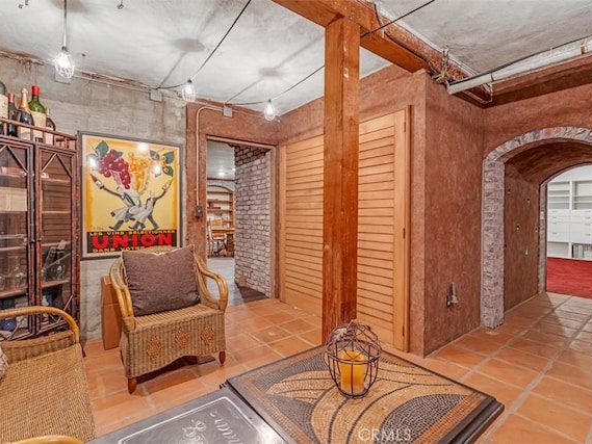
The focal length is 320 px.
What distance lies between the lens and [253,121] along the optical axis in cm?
403

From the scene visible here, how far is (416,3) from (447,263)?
2.07 metres

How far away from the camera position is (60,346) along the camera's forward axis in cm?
171

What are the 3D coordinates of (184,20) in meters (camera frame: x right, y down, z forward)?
(-0.76, -1.38, 2.17)

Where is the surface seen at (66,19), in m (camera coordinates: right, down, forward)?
(-1.54, -1.36, 2.13)

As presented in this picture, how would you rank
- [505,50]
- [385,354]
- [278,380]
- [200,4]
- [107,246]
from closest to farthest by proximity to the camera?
[278,380], [385,354], [200,4], [505,50], [107,246]

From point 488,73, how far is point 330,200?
5.74ft

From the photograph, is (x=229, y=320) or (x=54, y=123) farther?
(x=229, y=320)

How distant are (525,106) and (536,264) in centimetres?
267

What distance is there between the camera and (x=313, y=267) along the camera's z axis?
3.78m

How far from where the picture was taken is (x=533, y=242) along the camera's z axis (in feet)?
14.5

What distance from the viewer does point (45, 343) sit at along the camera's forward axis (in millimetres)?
1657

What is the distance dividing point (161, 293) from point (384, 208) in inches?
79.8

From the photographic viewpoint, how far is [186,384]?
2.24 m

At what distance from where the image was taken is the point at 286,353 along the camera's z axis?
2739 millimetres

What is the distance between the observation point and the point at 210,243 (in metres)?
9.57

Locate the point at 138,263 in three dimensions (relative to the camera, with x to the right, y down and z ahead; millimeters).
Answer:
(-1202, 319, 2426)

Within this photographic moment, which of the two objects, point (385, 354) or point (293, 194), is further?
point (293, 194)

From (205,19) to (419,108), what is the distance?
1.77 m

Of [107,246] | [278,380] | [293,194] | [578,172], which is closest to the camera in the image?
[278,380]

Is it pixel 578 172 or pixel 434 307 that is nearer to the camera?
pixel 434 307

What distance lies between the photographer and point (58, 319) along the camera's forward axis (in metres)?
2.52

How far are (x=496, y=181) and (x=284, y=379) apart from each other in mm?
3120
